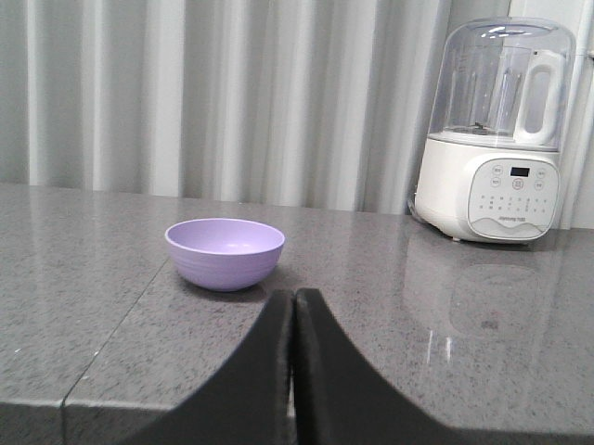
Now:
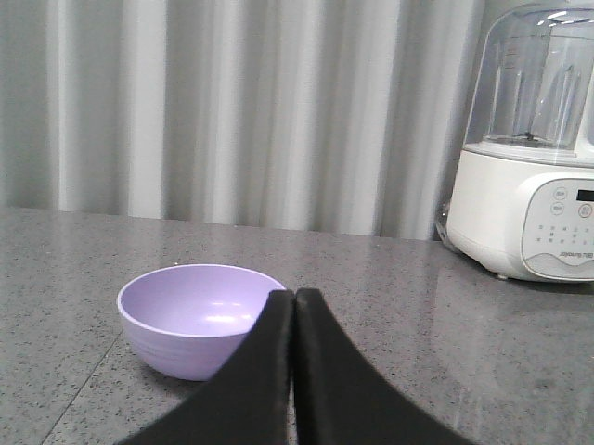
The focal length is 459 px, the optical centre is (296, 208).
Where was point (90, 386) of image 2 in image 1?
[147, 293]
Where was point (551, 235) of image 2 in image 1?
[491, 203]
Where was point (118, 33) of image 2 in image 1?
[142, 42]
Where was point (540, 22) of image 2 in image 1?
[483, 35]
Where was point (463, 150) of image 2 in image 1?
[427, 138]
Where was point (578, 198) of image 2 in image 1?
[512, 174]
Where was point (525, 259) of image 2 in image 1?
[471, 222]
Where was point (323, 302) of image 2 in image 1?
on the gripper
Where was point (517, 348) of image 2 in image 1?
[453, 281]
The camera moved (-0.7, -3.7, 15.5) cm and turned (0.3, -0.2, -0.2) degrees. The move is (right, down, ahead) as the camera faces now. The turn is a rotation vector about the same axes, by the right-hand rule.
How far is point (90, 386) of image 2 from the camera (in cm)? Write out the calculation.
Same point in image 1: (147, 293)
Lens distortion: small
Corrected for the turn = (147, 293) rotated by (-0.3, 0.2, 0.2) degrees = (148, 295)
Parallax in y = 295 - 386 = -91 px
Pixels from centre = 295 - 208 = 87 px
Depth = (focal length * move down - pixels from centre * move ahead) / parallax = (459 * (-3.7) - 87 * 15.5) / (-91) = (-1698.3 - 1348.5) / (-91) = -3046.8 / (-91) = 33.5 cm
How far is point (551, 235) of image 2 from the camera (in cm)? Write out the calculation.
Same point in image 1: (491, 203)
Lens distortion: small
Corrected for the turn = (491, 203) rotated by (-0.3, 0.2, 0.2) degrees = (493, 206)
Parallax in x = 493 - 551 = -58 px
Pixels from centre = 493 - 296 = 197 px
Depth = (focal length * move right - pixels from centre * move ahead) / parallax = (459 * (-0.7) - 197 * 15.5) / (-58) = (-321.3 - 3053.5) / (-58) = -3374.8 / (-58) = 58.2 cm
